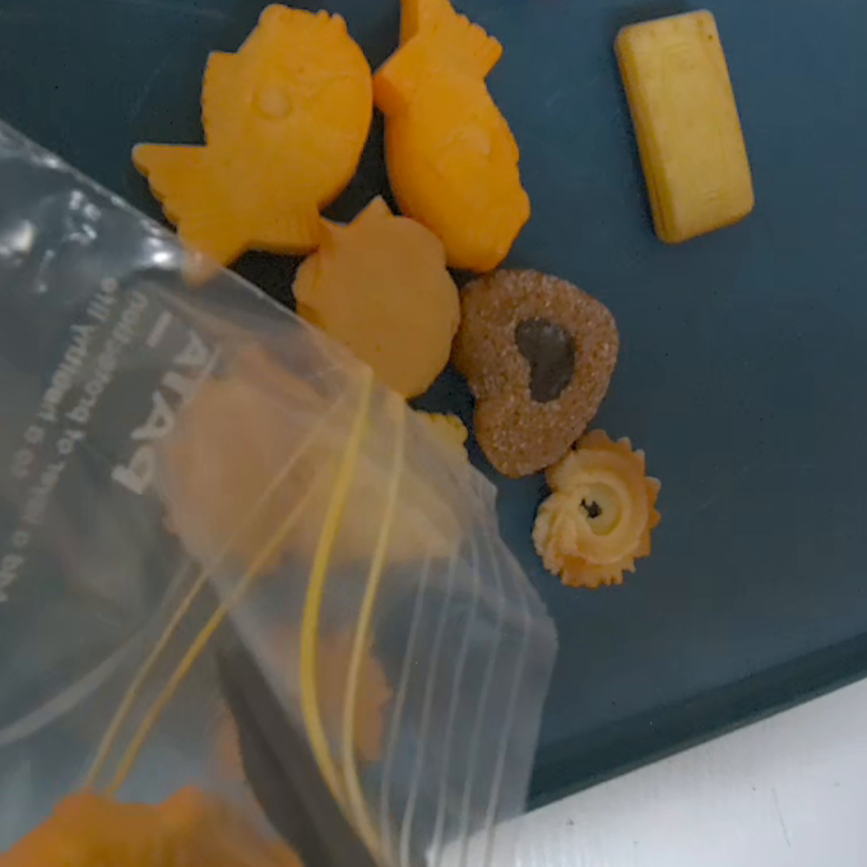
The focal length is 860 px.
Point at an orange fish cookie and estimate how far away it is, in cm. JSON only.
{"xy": [247, 188], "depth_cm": 17.7}
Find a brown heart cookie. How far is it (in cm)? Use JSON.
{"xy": [537, 337], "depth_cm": 21.7}
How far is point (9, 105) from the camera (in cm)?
16.7
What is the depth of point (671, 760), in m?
0.265
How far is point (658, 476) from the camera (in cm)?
25.2
